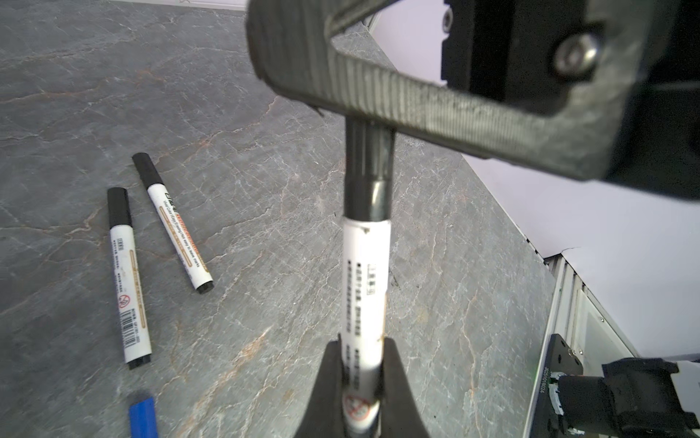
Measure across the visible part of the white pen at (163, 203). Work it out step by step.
Actual size ~ 13.8 cm
Opposite edges: (139, 153), (207, 291)
Size in the image = sqrt((207 - 139)**2 + (291 - 153)**2) = 154 px
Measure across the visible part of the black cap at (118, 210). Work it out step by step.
Actual size ~ 3.2 cm
Opposite edges: (116, 187), (120, 224)
Size in the image = sqrt((120 - 116)**2 + (224 - 187)**2) = 37 px
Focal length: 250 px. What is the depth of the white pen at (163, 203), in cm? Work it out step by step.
Depth = focal length * actual size / size in the image = 250 * 13.8 / 154 = 22.4 cm
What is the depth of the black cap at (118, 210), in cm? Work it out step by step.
Depth = focal length * actual size / size in the image = 250 * 3.2 / 37 = 21.6 cm
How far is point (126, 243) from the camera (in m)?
0.197
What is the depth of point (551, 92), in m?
0.053
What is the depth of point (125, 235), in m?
0.199
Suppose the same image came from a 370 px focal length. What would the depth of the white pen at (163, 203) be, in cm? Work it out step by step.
Depth = focal length * actual size / size in the image = 370 * 13.8 / 154 = 33.2 cm
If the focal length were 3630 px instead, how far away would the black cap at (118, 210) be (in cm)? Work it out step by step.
Depth = focal length * actual size / size in the image = 3630 * 3.2 / 37 = 313.9 cm
